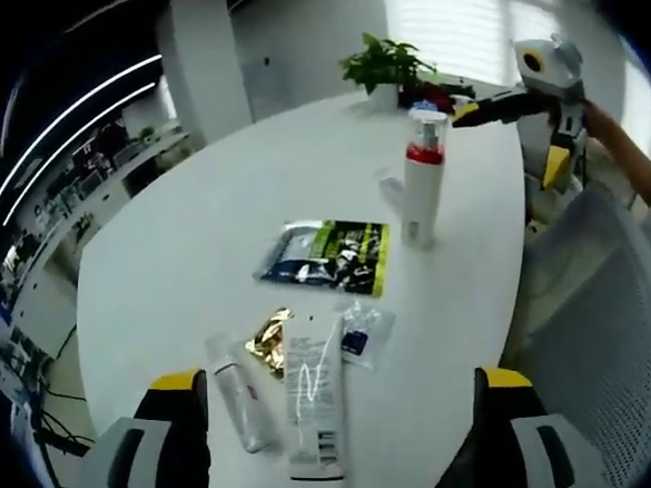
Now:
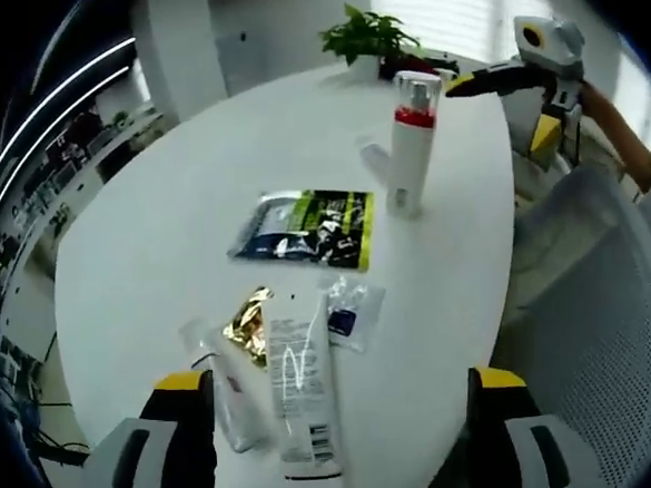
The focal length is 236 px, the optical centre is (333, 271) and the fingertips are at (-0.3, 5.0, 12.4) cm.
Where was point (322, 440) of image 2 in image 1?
[328, 445]
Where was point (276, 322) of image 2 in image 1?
[295, 340]
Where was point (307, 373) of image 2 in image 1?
[319, 385]
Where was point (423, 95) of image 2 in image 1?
[432, 133]
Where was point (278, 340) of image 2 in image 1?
[296, 355]
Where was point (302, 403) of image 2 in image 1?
[312, 412]
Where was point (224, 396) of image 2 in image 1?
[243, 402]
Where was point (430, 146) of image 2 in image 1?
[440, 181]
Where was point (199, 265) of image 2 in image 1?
[225, 285]
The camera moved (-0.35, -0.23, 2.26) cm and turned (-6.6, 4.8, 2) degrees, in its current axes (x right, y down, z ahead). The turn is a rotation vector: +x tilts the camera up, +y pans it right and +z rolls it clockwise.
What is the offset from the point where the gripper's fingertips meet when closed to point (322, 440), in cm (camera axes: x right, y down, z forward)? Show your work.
Match in image 1: (328, 445)
Lens distortion: too large to triangulate
Estimated depth ≈ 13.0 cm
Right of the camera ≈ -0.8 cm
Down from the camera ≈ 11.4 cm
From the fingertips = (right, down, depth) - fingertips = (-0.8, 11.4, 13.0) - (-0.3, 5.0, 12.4) = (-0.5, 6.4, 0.6) cm
Between the fingers? no
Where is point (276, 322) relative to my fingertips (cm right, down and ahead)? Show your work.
Match in image 1: (295, 340)
Lens distortion: small
With the camera's turn undone = (295, 340) rotated by (6.6, -4.8, -2) degrees = (278, 314)
Parallax in y = 314 - 322 = -8 px, too small to triangulate
Estimated depth ≈ 19.0 cm
Right of the camera ≈ -4.8 cm
Down from the camera ≈ 4.3 cm
From the fingertips = (right, down, depth) - fingertips = (-4.8, 4.3, 19.0) - (-0.3, 5.0, 12.4) = (-4.5, -0.7, 6.6) cm
Between the fingers? no
